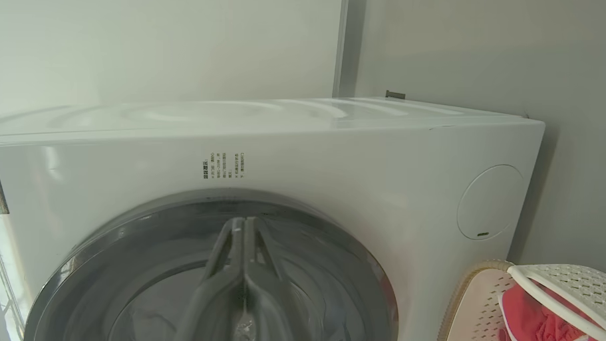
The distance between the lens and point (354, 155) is 0.410 m.
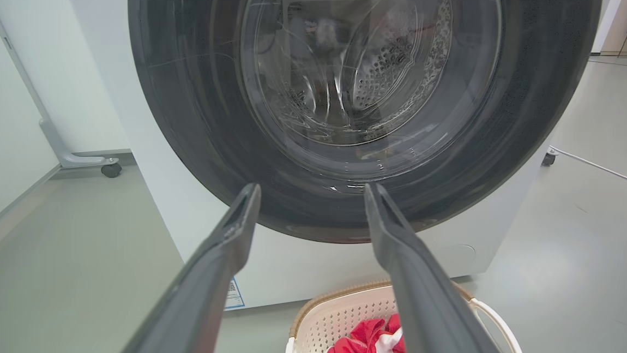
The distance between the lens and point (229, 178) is 0.338 m.
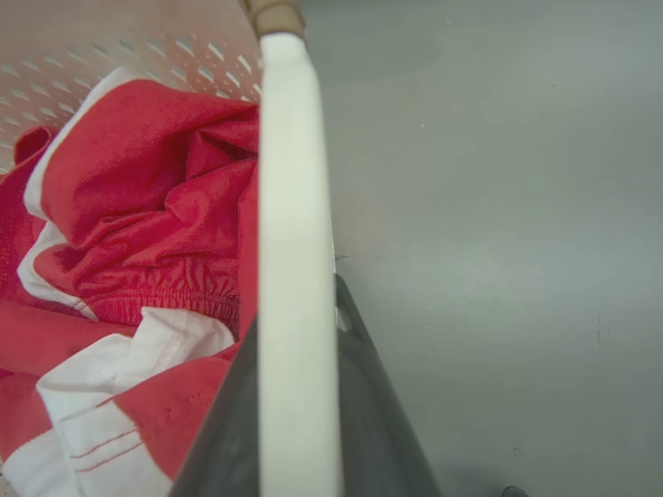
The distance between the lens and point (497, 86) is 0.281 m.
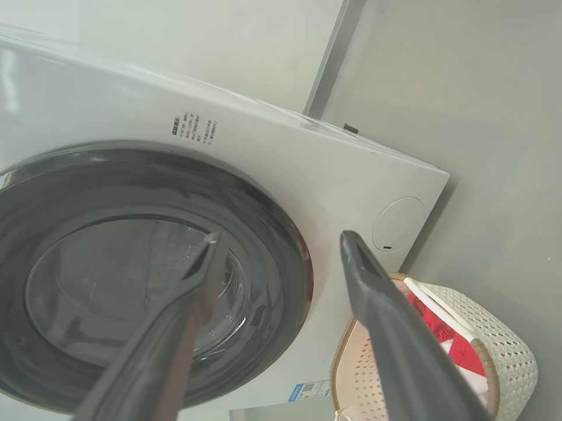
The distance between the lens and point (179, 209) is 0.370 m.
